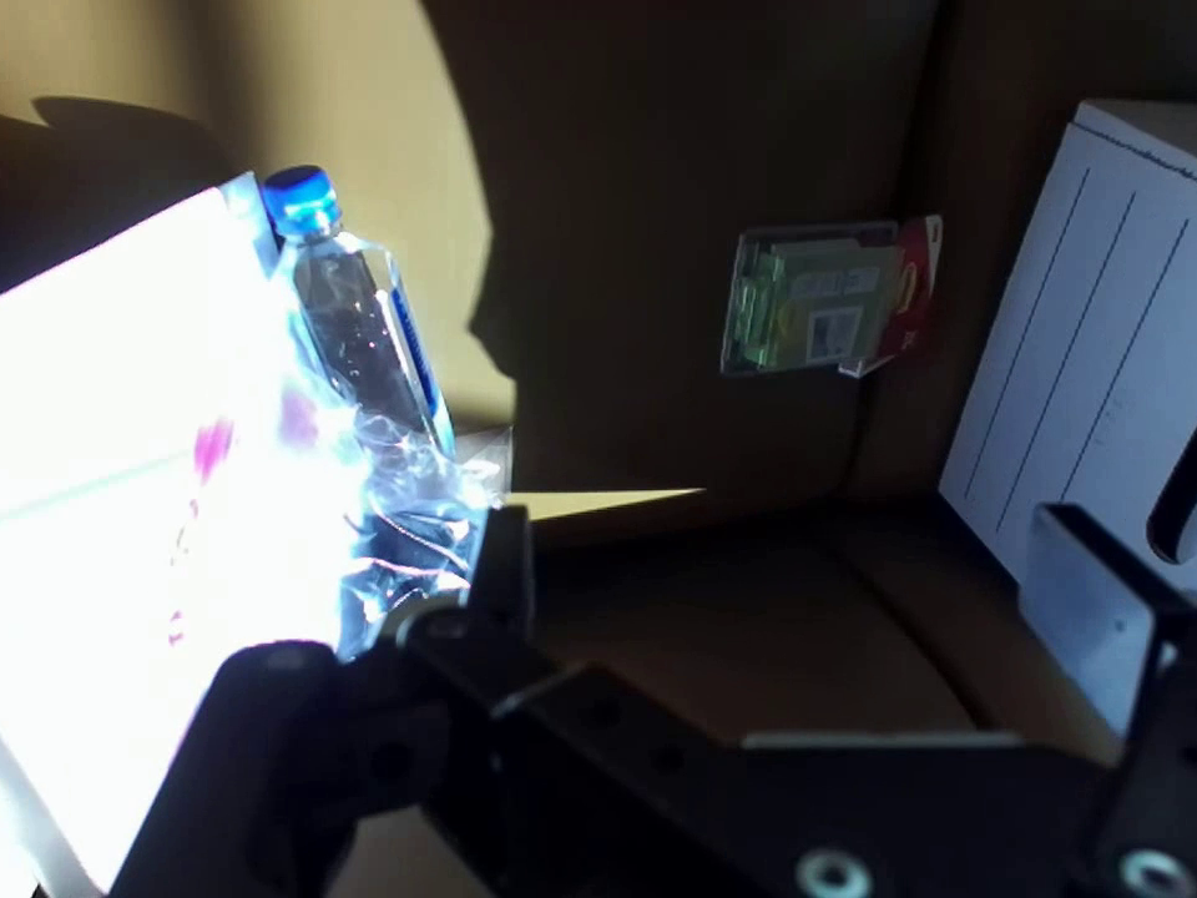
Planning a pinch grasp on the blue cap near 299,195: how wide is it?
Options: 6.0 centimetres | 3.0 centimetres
3.0 centimetres
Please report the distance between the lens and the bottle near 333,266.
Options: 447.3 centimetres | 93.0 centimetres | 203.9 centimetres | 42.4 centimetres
42.4 centimetres
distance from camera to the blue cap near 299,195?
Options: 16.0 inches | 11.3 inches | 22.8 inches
16.0 inches
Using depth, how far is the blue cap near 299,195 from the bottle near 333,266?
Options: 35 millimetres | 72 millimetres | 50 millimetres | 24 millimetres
35 millimetres
